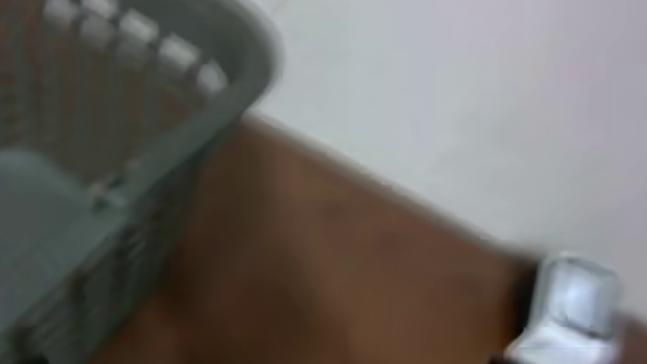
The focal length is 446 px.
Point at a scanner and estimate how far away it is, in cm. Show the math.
Location: (569, 309)
Edges: (531, 303), (618, 336)
Apparent size = sqrt((618 - 531)^2 + (336 - 303)^2) = 93 px
Actual size ≈ 10.1 cm
Depth = focal length * actual size / apparent size = 446 * 10.1 / 93 = 48.4 cm
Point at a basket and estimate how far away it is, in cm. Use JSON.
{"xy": [220, 59], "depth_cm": 28.3}
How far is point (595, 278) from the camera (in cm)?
51.5
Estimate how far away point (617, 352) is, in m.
0.578
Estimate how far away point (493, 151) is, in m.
0.545
